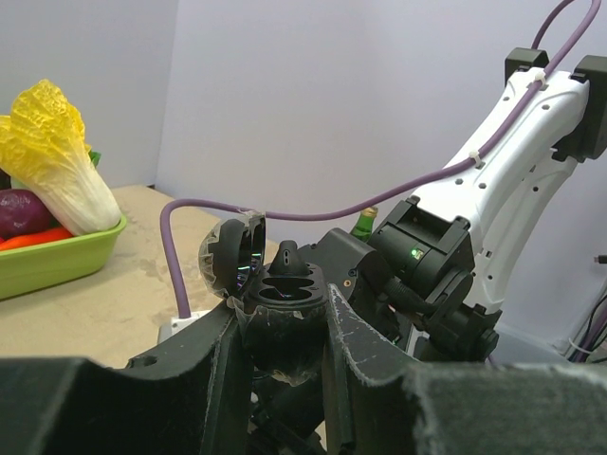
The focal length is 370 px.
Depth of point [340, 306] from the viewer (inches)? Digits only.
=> 4.4
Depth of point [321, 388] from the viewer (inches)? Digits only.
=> 10.3
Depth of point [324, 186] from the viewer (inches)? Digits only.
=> 32.0
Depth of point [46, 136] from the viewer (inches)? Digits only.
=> 17.4
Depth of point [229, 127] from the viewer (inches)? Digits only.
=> 34.3
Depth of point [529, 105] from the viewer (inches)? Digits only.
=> 12.4
